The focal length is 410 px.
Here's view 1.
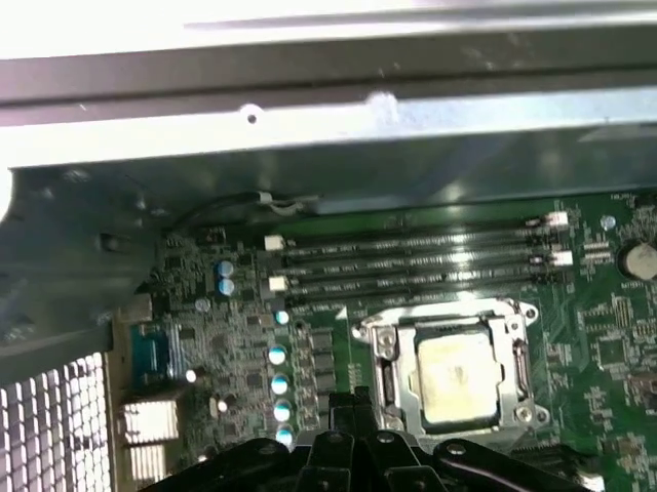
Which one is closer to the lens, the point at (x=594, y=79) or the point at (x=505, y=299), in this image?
point at (x=594, y=79)
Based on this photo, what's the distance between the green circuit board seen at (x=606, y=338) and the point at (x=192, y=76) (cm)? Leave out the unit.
25.0
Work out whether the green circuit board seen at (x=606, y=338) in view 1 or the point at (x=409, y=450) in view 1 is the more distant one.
green circuit board seen at (x=606, y=338) in view 1
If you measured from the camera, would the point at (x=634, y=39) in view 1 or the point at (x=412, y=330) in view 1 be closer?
point at (x=634, y=39) in view 1
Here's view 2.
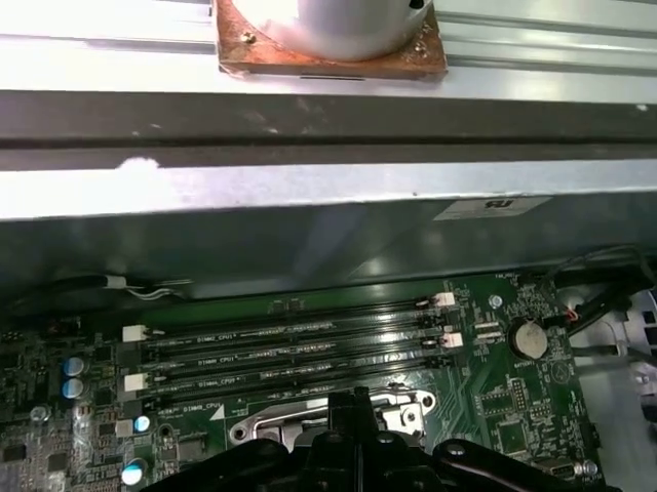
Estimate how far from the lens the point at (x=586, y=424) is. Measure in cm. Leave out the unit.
22.2
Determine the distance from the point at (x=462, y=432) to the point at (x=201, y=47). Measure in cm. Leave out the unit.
27.2
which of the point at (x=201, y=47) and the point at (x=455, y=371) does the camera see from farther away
point at (x=201, y=47)
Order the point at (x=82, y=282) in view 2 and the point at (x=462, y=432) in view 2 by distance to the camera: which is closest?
point at (x=82, y=282) in view 2
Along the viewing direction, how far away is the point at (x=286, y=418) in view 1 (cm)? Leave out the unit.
20.5
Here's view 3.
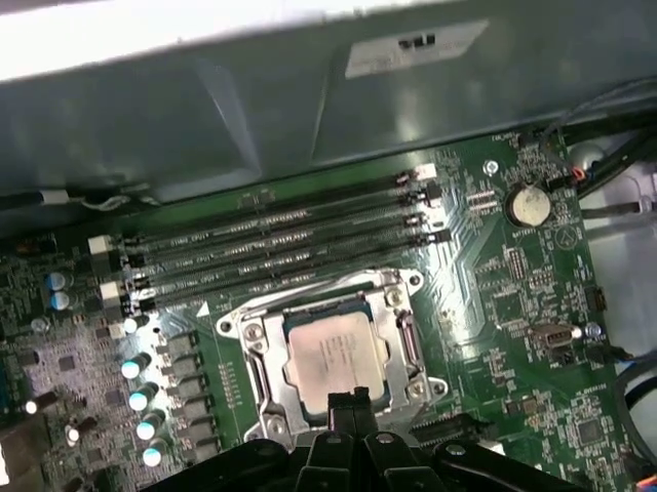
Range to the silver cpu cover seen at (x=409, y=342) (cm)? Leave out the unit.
19.7
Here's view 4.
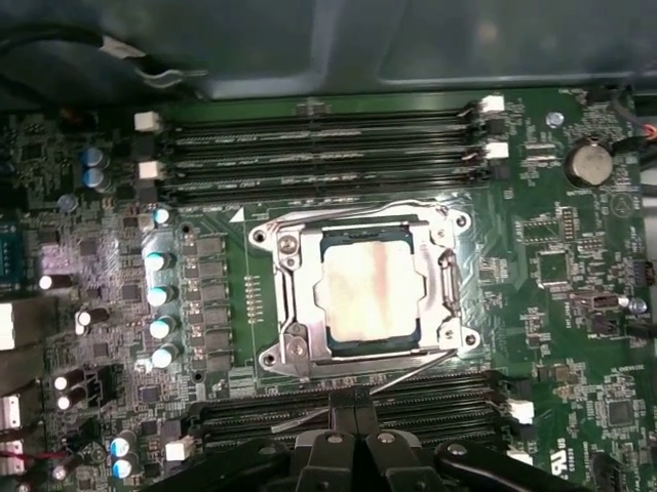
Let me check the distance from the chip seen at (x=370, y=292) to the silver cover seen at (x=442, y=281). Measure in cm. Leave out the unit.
3.4
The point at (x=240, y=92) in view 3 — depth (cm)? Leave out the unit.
9.3
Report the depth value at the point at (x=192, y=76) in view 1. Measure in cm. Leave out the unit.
7.0
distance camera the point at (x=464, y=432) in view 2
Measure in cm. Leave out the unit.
20.9
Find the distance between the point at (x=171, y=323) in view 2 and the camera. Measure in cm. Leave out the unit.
19.1
